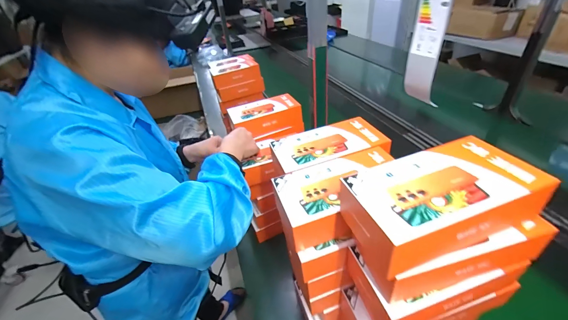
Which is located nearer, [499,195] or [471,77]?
[499,195]

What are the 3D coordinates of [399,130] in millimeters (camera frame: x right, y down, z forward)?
(528, -135, 1185)

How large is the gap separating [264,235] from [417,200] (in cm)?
56.8

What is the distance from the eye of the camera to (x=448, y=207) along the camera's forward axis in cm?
24.2

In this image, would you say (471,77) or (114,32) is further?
(471,77)

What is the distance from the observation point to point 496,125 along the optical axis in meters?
1.26

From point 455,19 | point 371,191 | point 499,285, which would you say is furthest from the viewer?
point 455,19

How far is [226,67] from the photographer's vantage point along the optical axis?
3.436 feet

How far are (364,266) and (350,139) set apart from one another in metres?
0.20

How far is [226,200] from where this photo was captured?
44.1 cm

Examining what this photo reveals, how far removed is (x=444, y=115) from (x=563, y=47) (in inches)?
34.84

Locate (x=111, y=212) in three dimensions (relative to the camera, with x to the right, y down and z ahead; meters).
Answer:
(-0.242, 0.073, 0.363)

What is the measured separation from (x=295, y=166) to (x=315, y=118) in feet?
1.50

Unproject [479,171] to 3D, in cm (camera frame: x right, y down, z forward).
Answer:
(20.5, 1.2, 27.2)

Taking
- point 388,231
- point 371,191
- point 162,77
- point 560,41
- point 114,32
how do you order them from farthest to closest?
point 560,41 → point 162,77 → point 114,32 → point 371,191 → point 388,231

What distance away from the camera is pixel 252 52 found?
2715mm

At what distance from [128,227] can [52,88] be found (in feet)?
0.83

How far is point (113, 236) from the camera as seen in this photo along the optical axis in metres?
0.39

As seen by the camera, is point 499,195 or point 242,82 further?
point 242,82

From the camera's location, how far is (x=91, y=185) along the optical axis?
0.35 meters

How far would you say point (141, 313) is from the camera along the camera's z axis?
60.0 cm

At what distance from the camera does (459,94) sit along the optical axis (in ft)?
7.41

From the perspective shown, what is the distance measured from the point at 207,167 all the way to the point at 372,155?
0.973 feet
